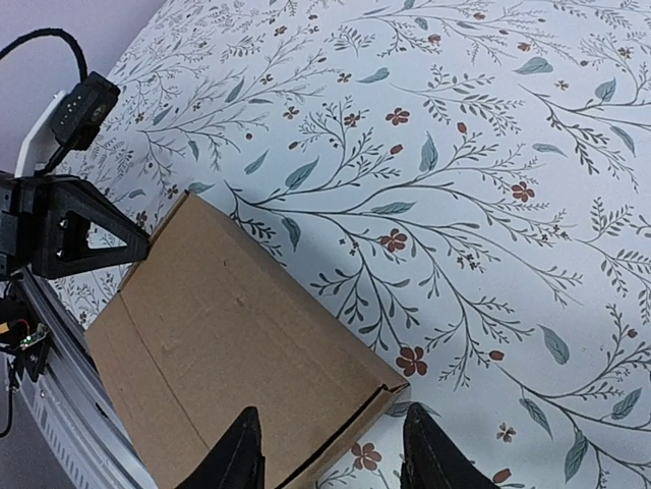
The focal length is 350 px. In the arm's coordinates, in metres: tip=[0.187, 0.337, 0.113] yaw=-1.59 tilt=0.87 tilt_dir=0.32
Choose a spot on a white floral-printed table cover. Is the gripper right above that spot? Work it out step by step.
White floral-printed table cover: at (437, 158)
Where the gripper would land: (368, 407)
Error right in the image ≈ 0.041 m
Error up in the image ≈ 0.146 m
Image right, in the arm's axes = (cos(yaw), sin(yaw)) = (cos(-1.59), sin(-1.59)) = (-0.019, -1.000)
Image up, in the arm's axes = (-sin(yaw), cos(yaw)) = (1.000, -0.019)
Move = error right × image right + error up × image up = 0.041 × (-0.019, -1.000) + 0.146 × (1.000, -0.019) = (0.145, -0.044) m
New position = tip + move = (0.187, 0.337) + (0.145, -0.044) = (0.332, 0.293) m
Length of the move = √(0.145² + (-0.044)²) = 0.152 m
Lined up (within 0.02 m)? 0.152 ≥ 0.02, so no
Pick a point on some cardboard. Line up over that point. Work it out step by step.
Cardboard: at (209, 333)
Where the gripper would land: (368, 407)
Error right in the image ≈ -0.083 m
Error up in the image ≈ 0.033 m
Image right, in the arm's axes = (cos(yaw), sin(yaw)) = (cos(-1.59), sin(-1.59)) = (-0.019, -1.000)
Image up, in the arm's axes = (-sin(yaw), cos(yaw)) = (1.000, -0.019)
Move = error right × image right + error up × image up = -0.083 × (-0.019, -1.000) + 0.033 × (1.000, -0.019) = (0.035, 0.082) m
New position = tip + move = (0.187, 0.337) + (0.035, 0.082) = (0.222, 0.419) m
Length of the move = √(0.035² + 0.082²) = 0.089 m
Lined up before moving (within 0.02 m)? 0.089 ≥ 0.02, so no
